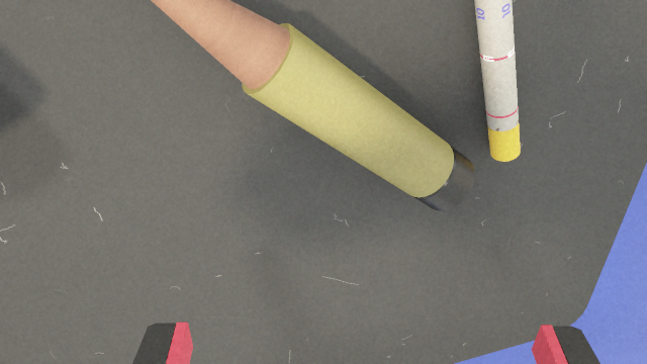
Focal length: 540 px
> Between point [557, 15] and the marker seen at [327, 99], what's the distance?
75 millimetres
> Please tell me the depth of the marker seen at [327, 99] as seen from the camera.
126 millimetres
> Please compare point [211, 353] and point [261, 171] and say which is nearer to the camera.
point [261, 171]
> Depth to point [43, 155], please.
135 millimetres
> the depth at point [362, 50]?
142 millimetres
